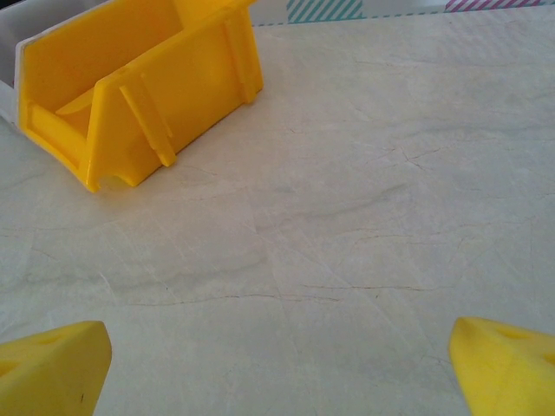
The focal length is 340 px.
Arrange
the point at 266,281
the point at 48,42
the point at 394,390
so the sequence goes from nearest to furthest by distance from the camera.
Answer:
the point at 394,390 < the point at 266,281 < the point at 48,42

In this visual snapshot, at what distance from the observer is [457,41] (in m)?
0.310

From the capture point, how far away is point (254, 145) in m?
0.259

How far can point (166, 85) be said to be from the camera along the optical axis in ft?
0.735

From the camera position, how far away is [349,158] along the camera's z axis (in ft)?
0.766

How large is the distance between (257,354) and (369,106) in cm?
20.2

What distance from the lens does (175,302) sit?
7.24 inches

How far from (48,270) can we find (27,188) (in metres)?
0.098

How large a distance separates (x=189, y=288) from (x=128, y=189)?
104 mm

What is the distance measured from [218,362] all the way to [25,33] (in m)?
0.378

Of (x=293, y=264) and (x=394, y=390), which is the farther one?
(x=293, y=264)

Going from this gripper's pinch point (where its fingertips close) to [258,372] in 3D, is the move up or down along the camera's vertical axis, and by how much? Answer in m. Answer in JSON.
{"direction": "down", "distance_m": 0.039}

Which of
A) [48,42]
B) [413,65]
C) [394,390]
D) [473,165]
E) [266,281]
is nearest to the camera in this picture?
[394,390]

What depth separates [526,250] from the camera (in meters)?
0.170

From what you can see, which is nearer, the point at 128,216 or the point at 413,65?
the point at 128,216

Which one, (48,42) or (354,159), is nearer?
(354,159)

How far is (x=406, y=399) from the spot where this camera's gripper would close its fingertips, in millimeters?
81

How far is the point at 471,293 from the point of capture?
0.161m

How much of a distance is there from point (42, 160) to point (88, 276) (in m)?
0.151

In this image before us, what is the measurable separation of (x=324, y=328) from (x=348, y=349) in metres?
0.014

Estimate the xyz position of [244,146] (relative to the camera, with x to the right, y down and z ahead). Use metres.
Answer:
(-0.022, -0.048, 0.260)

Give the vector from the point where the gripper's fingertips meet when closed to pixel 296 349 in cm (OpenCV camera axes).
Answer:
(0.9, 3.0, 6.5)

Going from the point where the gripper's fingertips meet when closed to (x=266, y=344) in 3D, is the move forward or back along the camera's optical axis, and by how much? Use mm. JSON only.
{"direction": "forward", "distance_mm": 69}

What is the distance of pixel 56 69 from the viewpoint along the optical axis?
26.6 centimetres

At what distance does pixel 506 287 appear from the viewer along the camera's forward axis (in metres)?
0.160

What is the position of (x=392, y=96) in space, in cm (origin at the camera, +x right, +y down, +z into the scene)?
(9.5, -9.0, 27.1)

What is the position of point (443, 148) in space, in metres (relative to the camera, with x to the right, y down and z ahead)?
(0.113, -0.040, 0.225)
